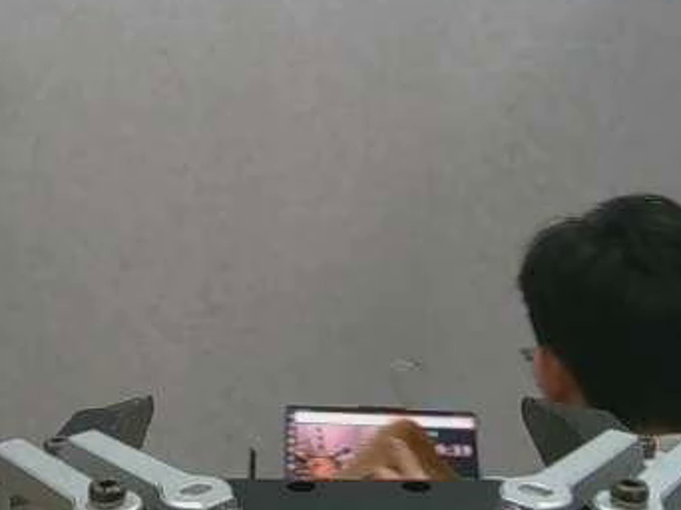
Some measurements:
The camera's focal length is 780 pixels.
The laptop at (321, 439) is how far from the point at (148, 62) in meters?

0.81

Camera-to-point at (122, 158) range in meters?

1.53

Straight-line distance, the point at (435, 50) to the point at (54, 287) in meters?

0.91

What is the direct line distance between the point at (122, 158) and the point at (76, 52) in meters?

0.23

For this image, determine the depth of the laptop at (321, 439). In meters, please.

1.38

Checking: how far is the point at (54, 287) from my camera right now in meters?

1.50

Estimate the distance between the camera and the point at (588, 351). In meters, please.

0.68

Tell me how far into the scene the point at (76, 52) sits, measured from the camera. In meters, please.

1.53

